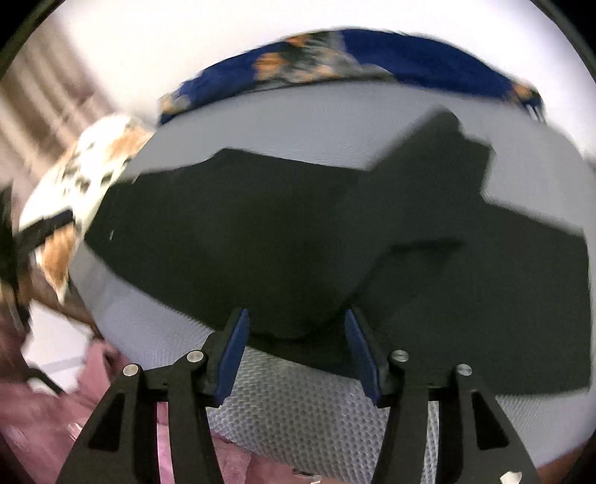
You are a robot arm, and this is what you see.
How much distance separates the camera from the spot at pixel column 489, row 217? -> about 168 millimeters
How far is the pants at column 260, row 231 from where the picture was taken? -> about 228 millimeters
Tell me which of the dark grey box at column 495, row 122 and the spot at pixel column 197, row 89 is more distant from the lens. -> not in the image
